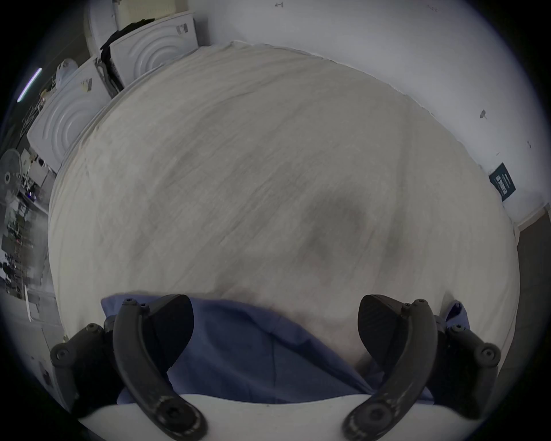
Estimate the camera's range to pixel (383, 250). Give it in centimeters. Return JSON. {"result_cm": 12.7}
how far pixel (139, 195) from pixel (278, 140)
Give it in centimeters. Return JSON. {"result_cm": 17.6}
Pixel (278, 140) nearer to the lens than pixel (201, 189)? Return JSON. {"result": false}
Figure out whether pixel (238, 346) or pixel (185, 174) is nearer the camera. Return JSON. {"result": "pixel (238, 346)"}
